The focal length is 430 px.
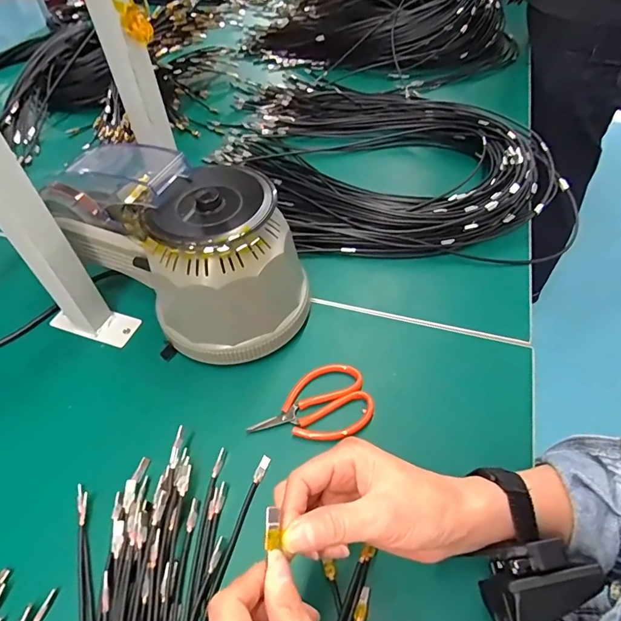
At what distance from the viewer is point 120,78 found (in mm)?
443

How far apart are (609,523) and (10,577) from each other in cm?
43.6

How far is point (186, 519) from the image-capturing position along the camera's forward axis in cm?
34.4

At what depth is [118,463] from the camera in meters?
0.377

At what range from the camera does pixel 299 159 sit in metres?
0.678

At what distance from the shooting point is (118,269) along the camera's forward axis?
0.449m

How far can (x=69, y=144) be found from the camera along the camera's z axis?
2.490ft

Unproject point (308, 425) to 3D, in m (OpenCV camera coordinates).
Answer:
(-0.002, 0.104, 0.390)

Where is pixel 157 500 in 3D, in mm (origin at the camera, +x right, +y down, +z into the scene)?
(-121, 151, 340)

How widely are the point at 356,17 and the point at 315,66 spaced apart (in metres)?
0.127

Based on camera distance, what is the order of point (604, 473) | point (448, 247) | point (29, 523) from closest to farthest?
point (604, 473)
point (29, 523)
point (448, 247)

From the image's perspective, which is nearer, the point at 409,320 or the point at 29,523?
the point at 29,523

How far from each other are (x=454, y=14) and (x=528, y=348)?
2.443 feet

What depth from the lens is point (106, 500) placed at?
35.5 centimetres

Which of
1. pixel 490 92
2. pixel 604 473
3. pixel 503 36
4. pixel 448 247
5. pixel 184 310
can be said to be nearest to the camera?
pixel 604 473

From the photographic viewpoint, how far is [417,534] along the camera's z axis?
23.4 centimetres

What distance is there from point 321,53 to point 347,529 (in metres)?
0.977

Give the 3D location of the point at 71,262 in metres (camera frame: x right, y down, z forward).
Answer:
(-0.227, -0.045, 0.408)

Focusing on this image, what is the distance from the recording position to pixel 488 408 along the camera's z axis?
404 millimetres

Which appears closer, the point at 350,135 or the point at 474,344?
the point at 474,344

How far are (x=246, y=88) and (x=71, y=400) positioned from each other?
0.702 meters

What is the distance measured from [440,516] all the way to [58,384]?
0.381 metres

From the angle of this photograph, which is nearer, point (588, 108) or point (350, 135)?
point (350, 135)
